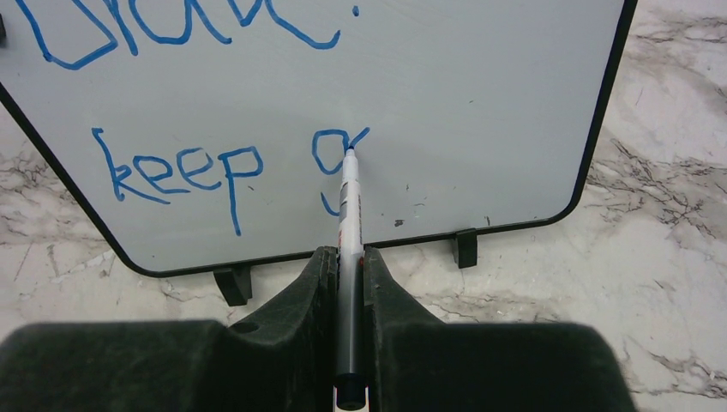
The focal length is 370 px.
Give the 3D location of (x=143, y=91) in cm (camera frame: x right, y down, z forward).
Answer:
(-10.7, -5.6, 17.7)

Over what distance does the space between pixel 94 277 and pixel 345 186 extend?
0.738 ft

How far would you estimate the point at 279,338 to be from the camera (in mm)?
61

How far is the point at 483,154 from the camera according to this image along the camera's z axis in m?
0.209

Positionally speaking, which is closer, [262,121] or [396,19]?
[396,19]

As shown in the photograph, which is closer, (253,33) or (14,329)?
(253,33)

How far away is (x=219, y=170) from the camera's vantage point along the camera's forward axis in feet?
0.680

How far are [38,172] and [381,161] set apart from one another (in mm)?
293

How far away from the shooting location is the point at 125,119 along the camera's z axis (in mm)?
185

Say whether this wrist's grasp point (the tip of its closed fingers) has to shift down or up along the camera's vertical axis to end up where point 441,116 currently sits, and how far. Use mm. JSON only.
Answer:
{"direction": "up", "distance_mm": 67}

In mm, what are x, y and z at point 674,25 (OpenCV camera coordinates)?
(267, -159, 319)

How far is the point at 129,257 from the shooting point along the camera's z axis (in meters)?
0.242

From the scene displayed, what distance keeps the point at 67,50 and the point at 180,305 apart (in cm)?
17.5

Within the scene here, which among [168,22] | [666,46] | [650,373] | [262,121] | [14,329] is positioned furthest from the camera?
[666,46]

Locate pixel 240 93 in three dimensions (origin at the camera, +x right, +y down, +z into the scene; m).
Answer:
(-0.061, -0.056, 0.181)

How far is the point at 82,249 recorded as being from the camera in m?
0.281

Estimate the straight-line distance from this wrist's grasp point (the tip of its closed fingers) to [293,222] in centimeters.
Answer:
9.3

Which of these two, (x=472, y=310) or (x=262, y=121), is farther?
(x=472, y=310)

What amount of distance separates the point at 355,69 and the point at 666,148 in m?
0.264

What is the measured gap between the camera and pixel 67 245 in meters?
0.283

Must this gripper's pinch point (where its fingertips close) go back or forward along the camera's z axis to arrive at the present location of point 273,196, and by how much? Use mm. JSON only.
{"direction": "forward", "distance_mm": 71}

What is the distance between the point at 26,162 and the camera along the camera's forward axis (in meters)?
0.304

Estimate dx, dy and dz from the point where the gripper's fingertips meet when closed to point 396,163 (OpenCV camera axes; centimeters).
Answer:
(2.2, -4.4, 6.1)

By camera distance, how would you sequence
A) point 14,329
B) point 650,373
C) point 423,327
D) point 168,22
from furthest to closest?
point 14,329 > point 650,373 > point 168,22 > point 423,327

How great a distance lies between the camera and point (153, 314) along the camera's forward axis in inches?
10.47

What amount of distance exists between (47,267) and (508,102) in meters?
0.341

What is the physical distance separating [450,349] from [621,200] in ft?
1.007
